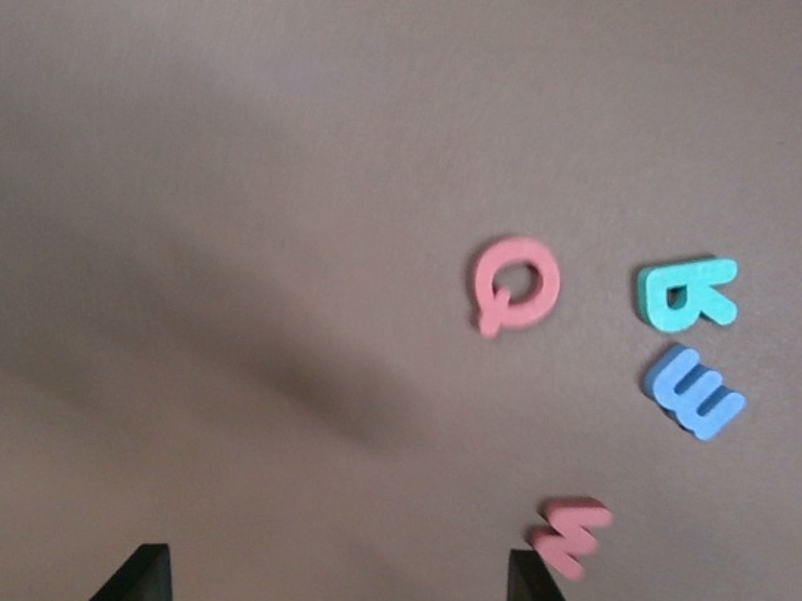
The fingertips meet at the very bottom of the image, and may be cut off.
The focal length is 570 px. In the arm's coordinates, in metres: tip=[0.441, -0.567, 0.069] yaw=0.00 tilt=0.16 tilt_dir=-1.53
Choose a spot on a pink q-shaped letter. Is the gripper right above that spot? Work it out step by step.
Pink q-shaped letter: pixel (498, 313)
Spot straight below the gripper: (350, 464)
Gap right in the picture ≈ 0.058 m
Gap up in the picture ≈ 0.064 m
Picture right, in the arm's axes = (cos(yaw), sin(yaw)) = (cos(0.00), sin(0.00)) = (1.000, 0.000)
Picture up, in the arm's axes = (-sin(yaw), cos(yaw)) = (0.000, 1.000)
Move = gap right × picture right + gap up × picture up = 0.058 × (1.000, 0.000) + 0.064 × (0.000, 1.000) = (0.058, 0.064) m
Goal = tip + move = (0.441, -0.567) + (0.058, 0.064) = (0.499, -0.503) m
Distance to move = √(0.058² + 0.064²) = 0.086 m
Lined up (within 0.02 m)? 0.086 ≥ 0.02, so no
